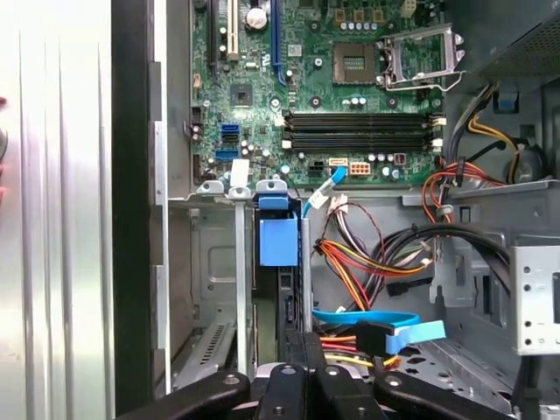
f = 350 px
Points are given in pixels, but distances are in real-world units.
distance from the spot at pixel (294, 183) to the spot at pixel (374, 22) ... 7 inches
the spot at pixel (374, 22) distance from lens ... 13 inches
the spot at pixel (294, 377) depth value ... 4 inches
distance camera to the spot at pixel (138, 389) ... 7 inches
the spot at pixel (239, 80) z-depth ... 13 inches
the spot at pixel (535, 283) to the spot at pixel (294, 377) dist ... 6 inches
